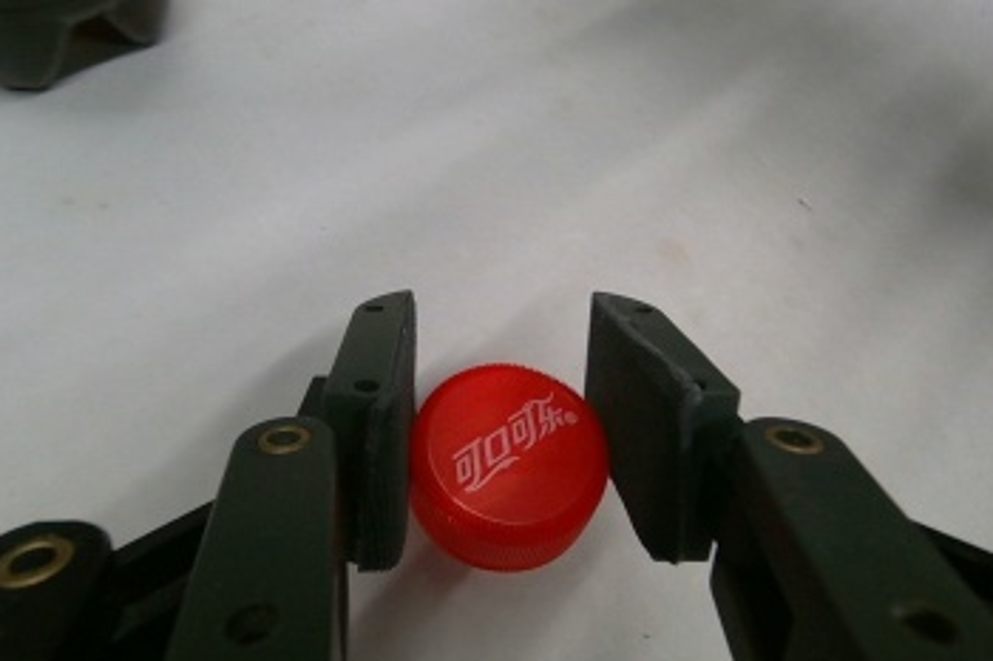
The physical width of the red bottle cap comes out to 1.1 in.
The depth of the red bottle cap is 3.4 in.
